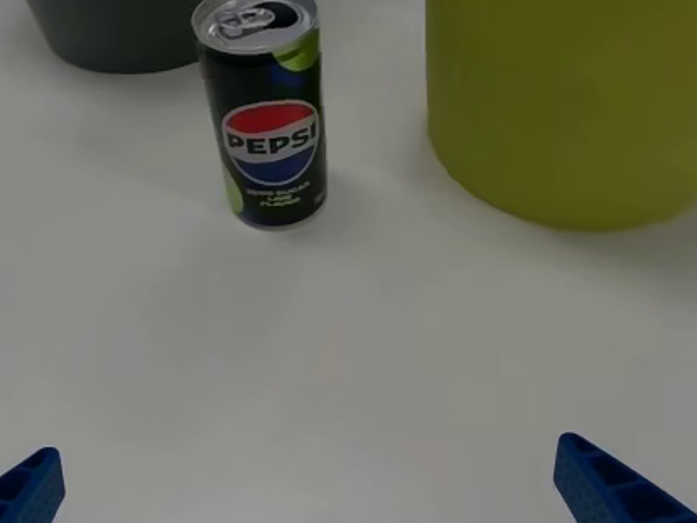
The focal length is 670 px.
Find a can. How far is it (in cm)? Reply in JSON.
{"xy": [260, 63], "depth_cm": 26.0}
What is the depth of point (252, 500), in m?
0.242
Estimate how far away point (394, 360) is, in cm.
28.1
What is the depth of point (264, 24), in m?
0.267
